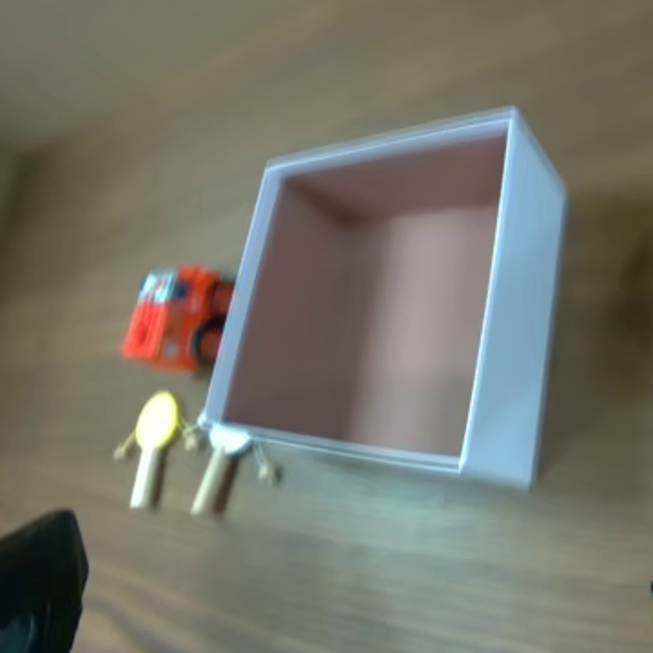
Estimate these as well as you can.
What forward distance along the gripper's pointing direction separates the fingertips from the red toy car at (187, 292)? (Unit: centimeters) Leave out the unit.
39.7
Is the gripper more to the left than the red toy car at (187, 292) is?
No
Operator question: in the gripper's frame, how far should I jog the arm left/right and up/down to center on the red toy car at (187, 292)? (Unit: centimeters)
left by 16.9 / down by 11.4
